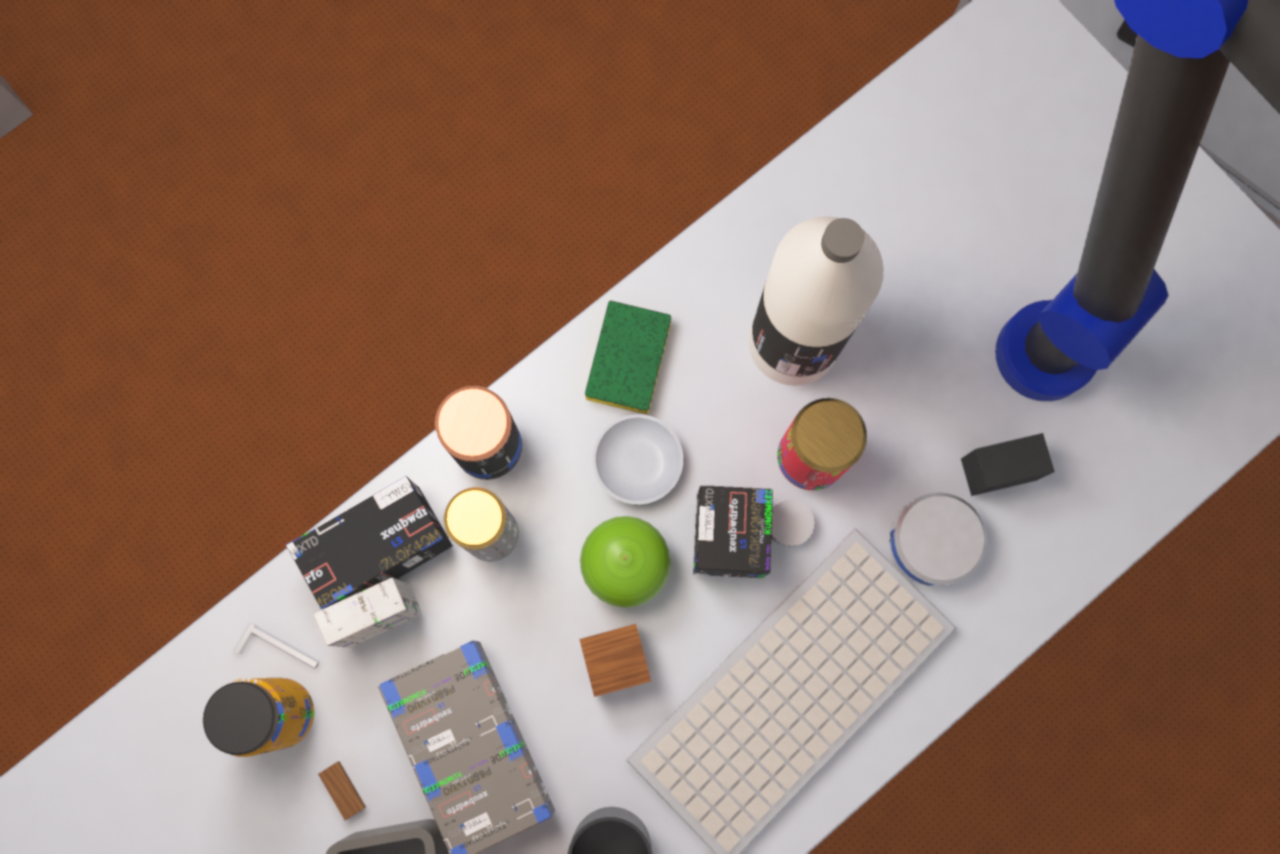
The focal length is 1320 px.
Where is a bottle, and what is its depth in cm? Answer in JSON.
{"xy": [814, 299], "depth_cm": 102.3}
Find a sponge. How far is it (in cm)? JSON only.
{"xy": [628, 357], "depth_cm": 124.8}
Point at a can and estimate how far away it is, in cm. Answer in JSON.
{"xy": [938, 539], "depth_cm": 120.7}
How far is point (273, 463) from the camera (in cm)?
216.1
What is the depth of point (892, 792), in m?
2.069
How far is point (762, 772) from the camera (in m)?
1.186
